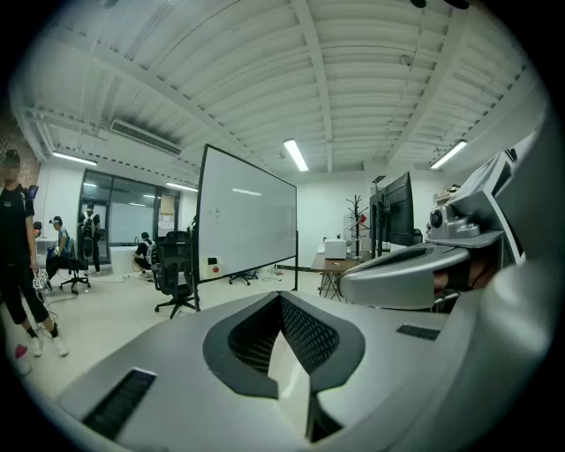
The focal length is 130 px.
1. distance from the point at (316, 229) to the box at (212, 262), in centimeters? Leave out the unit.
307.0
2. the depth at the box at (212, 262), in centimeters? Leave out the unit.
70.9
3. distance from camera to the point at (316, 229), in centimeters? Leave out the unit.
346.4
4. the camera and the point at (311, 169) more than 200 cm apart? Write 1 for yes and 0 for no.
1
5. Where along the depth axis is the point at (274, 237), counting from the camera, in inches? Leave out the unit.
51.3
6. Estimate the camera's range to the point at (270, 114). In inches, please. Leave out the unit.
68.9
